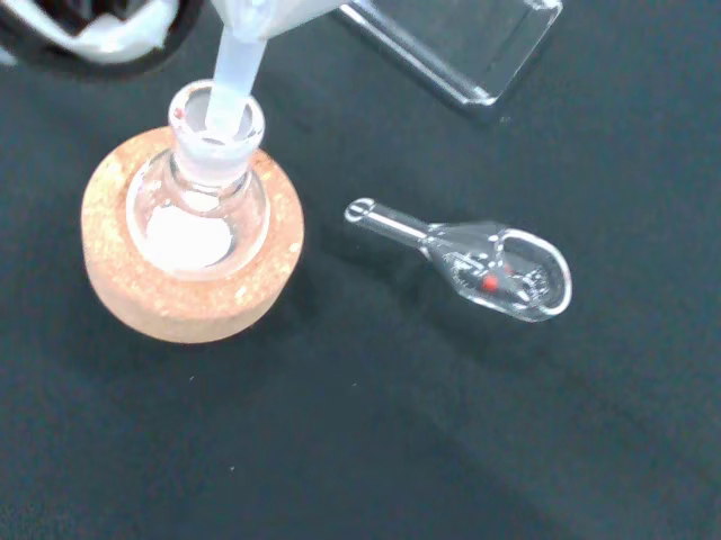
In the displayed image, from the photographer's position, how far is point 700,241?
0.375 m

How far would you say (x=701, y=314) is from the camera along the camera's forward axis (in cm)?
35.5

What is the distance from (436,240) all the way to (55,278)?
152 millimetres

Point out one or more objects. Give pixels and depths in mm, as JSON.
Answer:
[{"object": "flask", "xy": [198, 203], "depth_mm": 229}]

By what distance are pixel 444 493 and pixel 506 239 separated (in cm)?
10.9

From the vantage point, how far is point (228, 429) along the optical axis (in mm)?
257

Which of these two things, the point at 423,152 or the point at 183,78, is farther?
the point at 423,152

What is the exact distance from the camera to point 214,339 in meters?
0.266

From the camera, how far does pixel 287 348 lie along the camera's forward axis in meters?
0.276

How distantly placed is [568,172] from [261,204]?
0.184m

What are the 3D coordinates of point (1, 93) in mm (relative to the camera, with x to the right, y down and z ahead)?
(-145, -71, 278)

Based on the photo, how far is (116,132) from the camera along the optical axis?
28.7 cm

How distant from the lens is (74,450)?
23.8cm

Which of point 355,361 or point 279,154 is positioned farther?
point 279,154

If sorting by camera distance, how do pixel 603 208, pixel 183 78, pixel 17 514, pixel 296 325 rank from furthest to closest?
pixel 603 208 > pixel 183 78 > pixel 296 325 > pixel 17 514

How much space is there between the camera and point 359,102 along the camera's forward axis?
1.099 feet

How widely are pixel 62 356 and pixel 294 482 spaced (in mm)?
96

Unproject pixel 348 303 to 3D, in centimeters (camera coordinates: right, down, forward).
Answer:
(-0.6, 1.4, 29.3)
